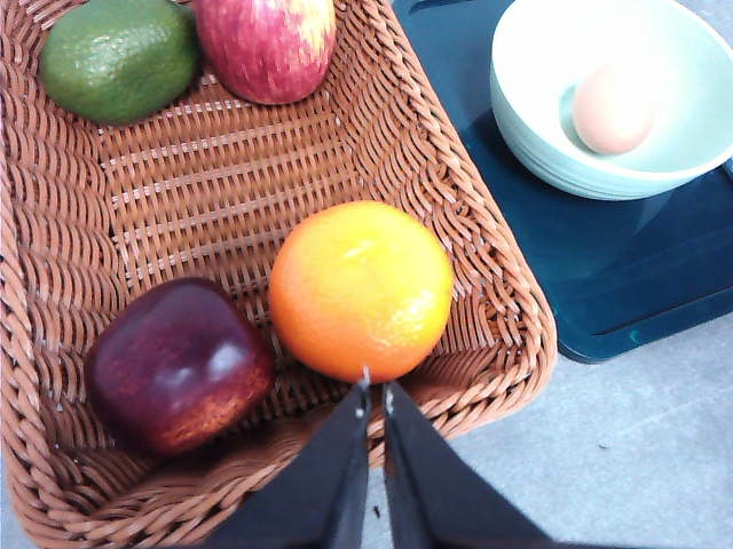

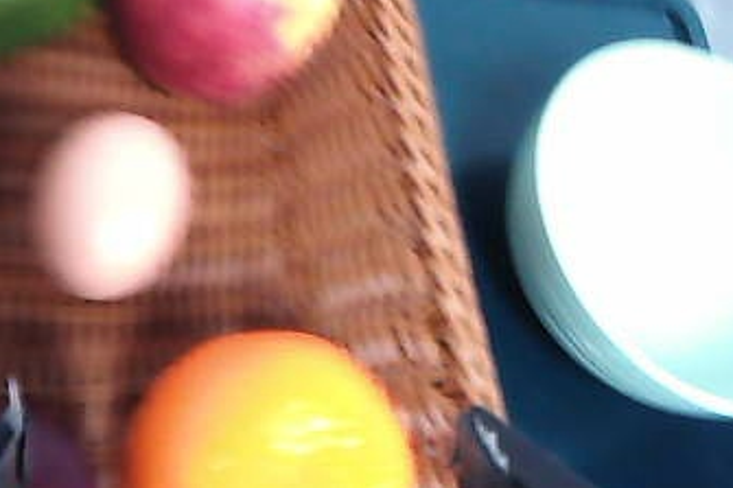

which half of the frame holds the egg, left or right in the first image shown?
right
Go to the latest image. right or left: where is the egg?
left
